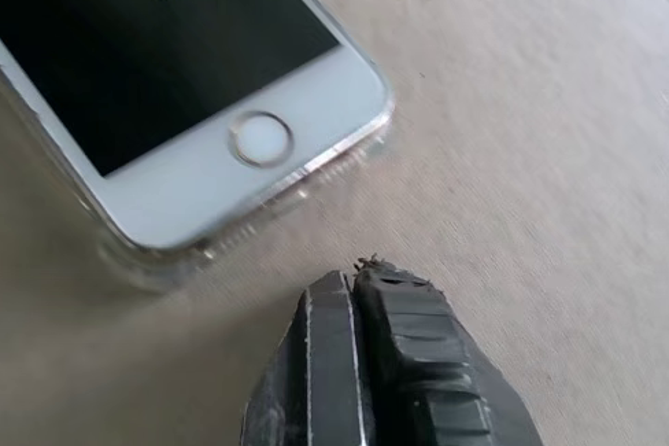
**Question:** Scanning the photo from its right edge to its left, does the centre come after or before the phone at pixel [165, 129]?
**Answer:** Before

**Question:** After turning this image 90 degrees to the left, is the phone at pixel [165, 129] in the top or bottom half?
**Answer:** Bottom

